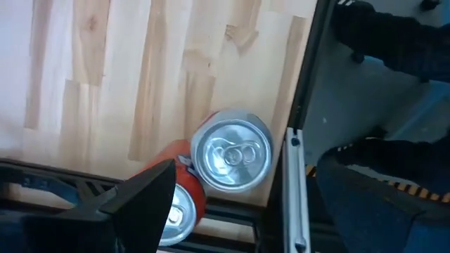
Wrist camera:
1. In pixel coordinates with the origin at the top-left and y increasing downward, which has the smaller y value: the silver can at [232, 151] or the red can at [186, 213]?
the silver can
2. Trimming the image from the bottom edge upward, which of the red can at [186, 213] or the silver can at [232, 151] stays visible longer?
the silver can
